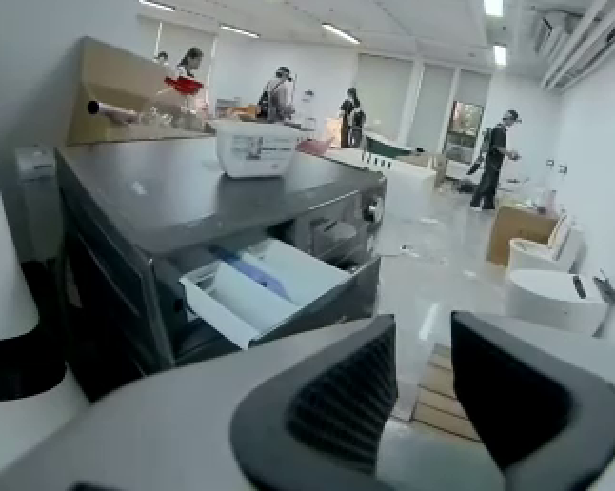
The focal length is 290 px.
How far does the camera sit from the surface at 473,86? 3.58 m
Pick the nearer of the surface at 478,120 and the surface at 278,145. the surface at 278,145
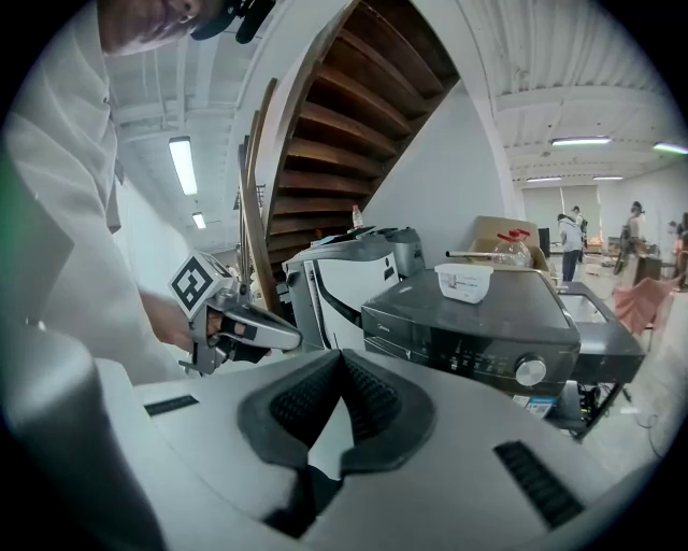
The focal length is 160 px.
How far does the camera sit from the surface at 386,320? 0.47 m
Pick the nearer of the surface at 456,313 and the surface at 476,177. the surface at 456,313
